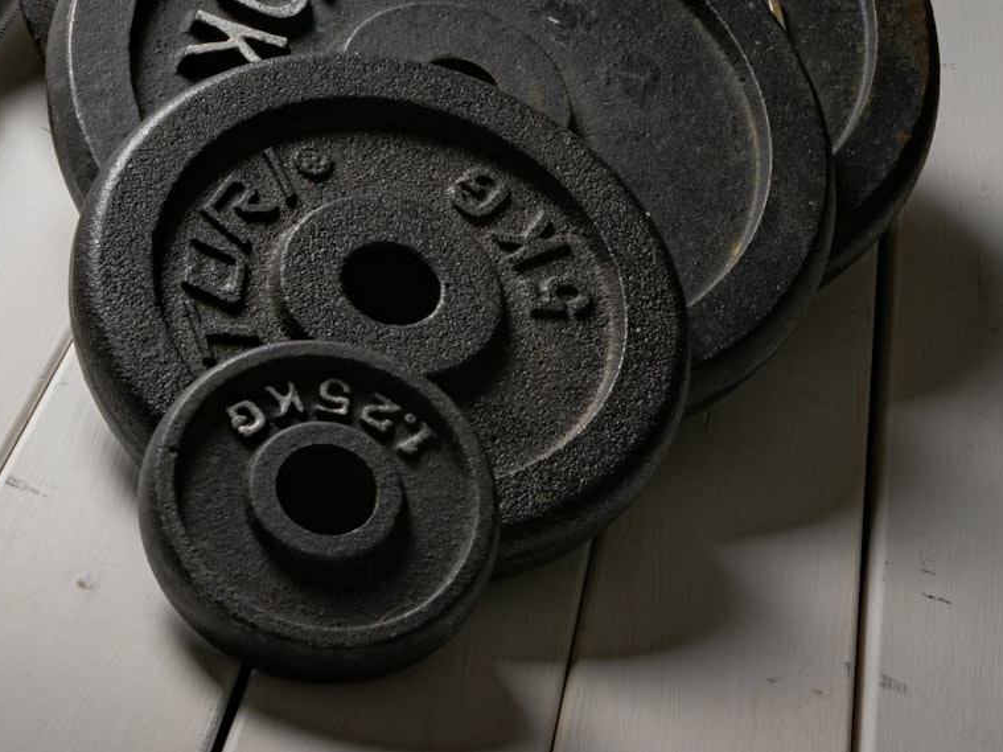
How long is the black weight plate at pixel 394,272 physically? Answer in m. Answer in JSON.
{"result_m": 0.190}

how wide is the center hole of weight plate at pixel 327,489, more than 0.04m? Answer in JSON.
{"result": false}

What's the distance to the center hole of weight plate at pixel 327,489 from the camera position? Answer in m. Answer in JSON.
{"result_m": 0.596}

